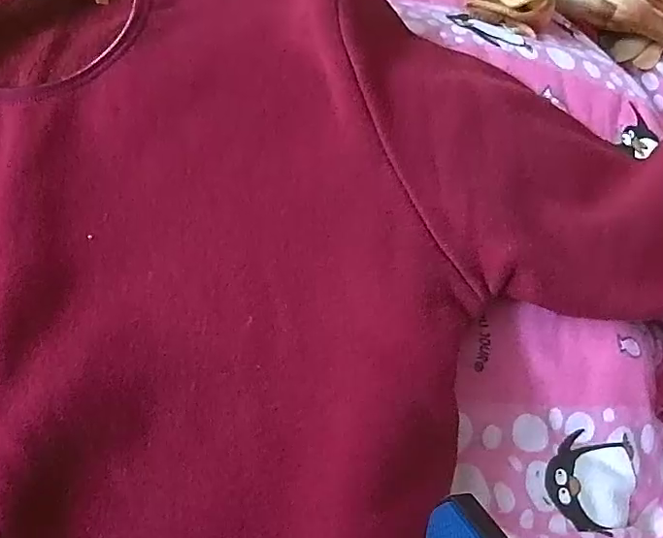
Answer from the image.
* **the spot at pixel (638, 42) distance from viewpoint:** 0.480 m.
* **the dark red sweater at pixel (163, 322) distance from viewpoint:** 0.220 m.
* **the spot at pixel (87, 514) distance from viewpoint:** 0.183 m.
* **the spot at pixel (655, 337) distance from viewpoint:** 0.265 m.
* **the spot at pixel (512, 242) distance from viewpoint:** 0.240 m.
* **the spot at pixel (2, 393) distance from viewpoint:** 0.192 m.
